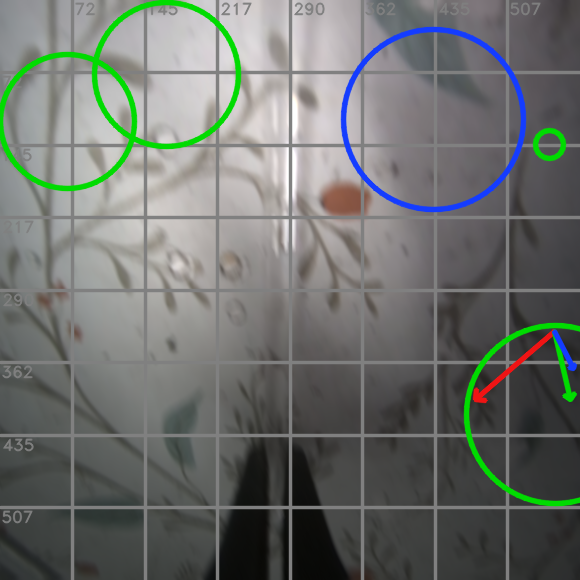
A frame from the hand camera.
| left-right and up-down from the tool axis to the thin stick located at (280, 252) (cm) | right by 0, then up by 6 |
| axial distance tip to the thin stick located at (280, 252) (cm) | 1 |
